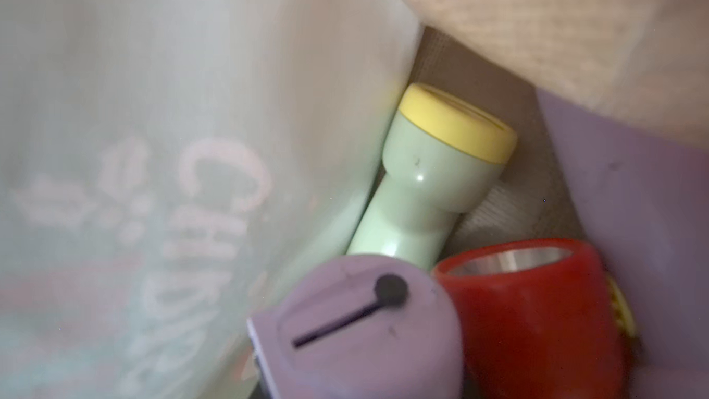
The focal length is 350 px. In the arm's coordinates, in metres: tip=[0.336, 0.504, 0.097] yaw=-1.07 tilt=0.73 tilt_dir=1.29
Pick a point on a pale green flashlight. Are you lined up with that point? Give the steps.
Pale green flashlight: at (426, 185)
Spot straight below the gripper: (367, 366)
Error right in the picture ≈ 0.000 m
Error up in the picture ≈ 0.046 m
Picture right, in the arm's axes = (cos(yaw), sin(yaw)) = (cos(-1.07), sin(-1.07)) = (0.480, -0.877)
Picture up, in the arm's axes = (-sin(yaw), cos(yaw)) = (0.877, 0.480)
Move = error right × picture right + error up × picture up = 0.000 × (0.480, -0.877) + 0.046 × (0.877, 0.480) = (0.040, 0.022) m
Goal = tip + move = (0.336, 0.504) + (0.040, 0.022) = (0.376, 0.526) m
Distance to move = √(0.040² + 0.022²) = 0.046 m
Lined up (within 0.02 m)? 0.046 ≥ 0.02, so no
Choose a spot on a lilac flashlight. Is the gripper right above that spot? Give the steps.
Lilac flashlight: at (356, 340)
Spot straight below the gripper: (367, 366)
Error right in the picture ≈ 0.016 m, ignoring height (the point only appears left of the landing spot because of the viewpoint)
Error up in the picture ≈ 0.022 m
Picture right, in the arm's axes = (cos(yaw), sin(yaw)) = (cos(-1.07), sin(-1.07)) = (0.480, -0.877)
Picture up, in the arm's axes = (-sin(yaw), cos(yaw)) = (0.877, 0.480)
Move = error right × picture right + error up × picture up = 0.016 × (0.480, -0.877) + 0.022 × (0.877, 0.480) = (0.027, -0.003) m
Goal = tip + move = (0.336, 0.504) + (0.027, -0.003) = (0.363, 0.501) m
Distance to move = √(0.027² + (-0.003)²) = 0.027 m
Lined up (within 0.02 m)? 0.027 ≥ 0.02, so no
